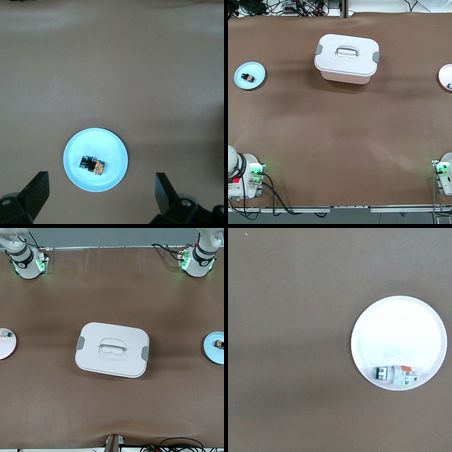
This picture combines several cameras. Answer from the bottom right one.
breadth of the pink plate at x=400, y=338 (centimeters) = 18.8
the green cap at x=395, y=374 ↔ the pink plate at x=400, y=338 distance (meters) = 0.072
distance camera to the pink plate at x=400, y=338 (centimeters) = 65.0
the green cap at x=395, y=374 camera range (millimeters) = 628
